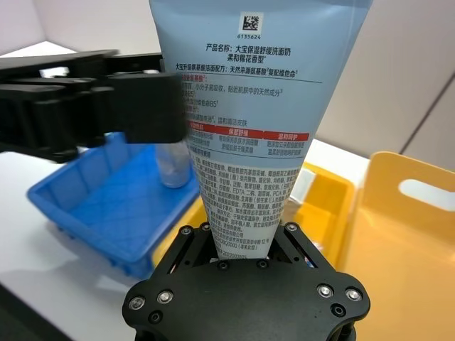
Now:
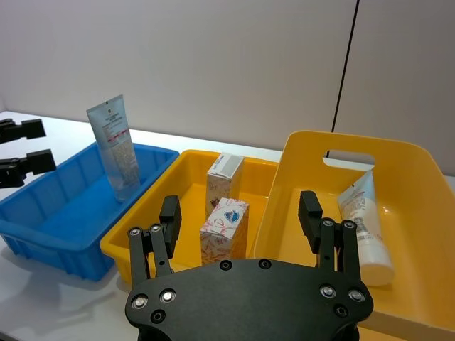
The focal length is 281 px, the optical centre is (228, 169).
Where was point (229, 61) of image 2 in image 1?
hidden
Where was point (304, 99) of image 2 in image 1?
[392, 103]
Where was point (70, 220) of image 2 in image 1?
[113, 198]
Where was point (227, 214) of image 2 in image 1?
hidden
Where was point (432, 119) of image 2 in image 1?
out of view
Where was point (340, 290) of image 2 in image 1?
on the gripper
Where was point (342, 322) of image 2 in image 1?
on the gripper
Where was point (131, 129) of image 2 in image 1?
hidden
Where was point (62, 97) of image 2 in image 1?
[107, 39]
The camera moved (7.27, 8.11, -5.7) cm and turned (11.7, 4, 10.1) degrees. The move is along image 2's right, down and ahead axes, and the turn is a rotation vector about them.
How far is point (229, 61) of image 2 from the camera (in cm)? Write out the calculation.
Match in image 1: hidden, so can't triangulate
Estimated depth ≈ 54.6 cm
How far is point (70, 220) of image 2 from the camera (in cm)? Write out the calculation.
Match in image 1: (113, 198)
Lens distortion: small
Corrected for the turn = (113, 198) rotated by (-11.7, -4, -10.1) degrees = (96, 284)
Shift in y = 284 − 220 = 64 px
Pixels from centre = 284 − 169 = 115 px
Depth = (focal length × move down − pixels from centre × move ahead) / shift = (281 × 8.11 − 115 × (-5.7)) / 64 = (2278.91 − (-655.5)) / 64 = 2934.41 / 64 = 45.9 cm
